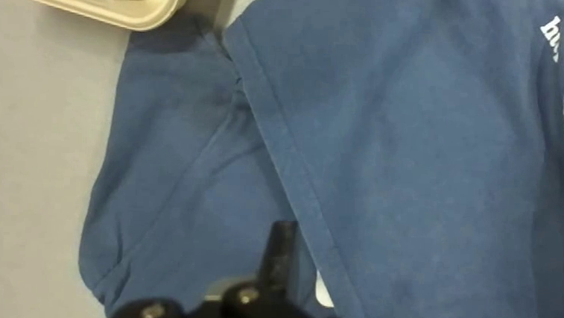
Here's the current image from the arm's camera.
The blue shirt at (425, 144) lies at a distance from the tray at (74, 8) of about 0.241 metres.
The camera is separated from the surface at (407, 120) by 0.334 metres.
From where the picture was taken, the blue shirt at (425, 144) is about 0.328 metres away.
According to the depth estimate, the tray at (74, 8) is 0.369 metres from the camera.
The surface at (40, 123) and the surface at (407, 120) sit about 0.282 metres from each other.
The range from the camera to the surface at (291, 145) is 0.360 metres.
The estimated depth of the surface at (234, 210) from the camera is 0.376 metres.
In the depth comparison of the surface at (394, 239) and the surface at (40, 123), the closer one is the surface at (394, 239).
